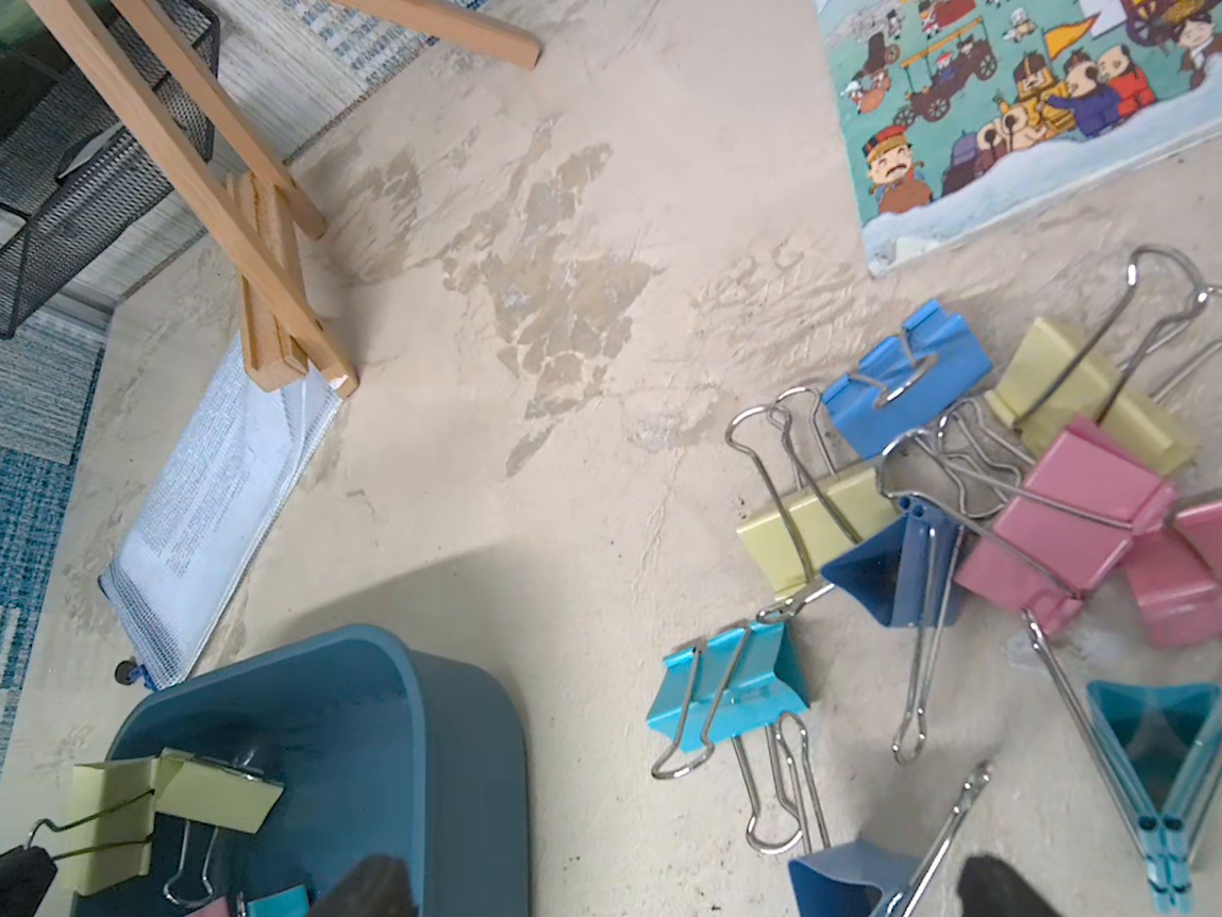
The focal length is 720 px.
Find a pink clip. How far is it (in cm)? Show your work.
Position in the image: (1107, 504)
Edges: (1006, 609), (1127, 456)
Apparent size = √((1127 - 1006)² + (609 - 456)²) = 195 px
Actual size ≈ 5.0 cm
Distance = focal length × actual size / apparent size = 720 × 5.0 / 195 = 18.5 cm
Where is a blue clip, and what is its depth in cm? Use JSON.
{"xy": [930, 362], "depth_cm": 20.3}
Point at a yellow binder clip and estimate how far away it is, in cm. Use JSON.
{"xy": [1057, 380], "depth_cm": 21.1}
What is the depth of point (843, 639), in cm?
24.5
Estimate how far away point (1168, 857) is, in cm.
15.2
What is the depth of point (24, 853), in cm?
27.4
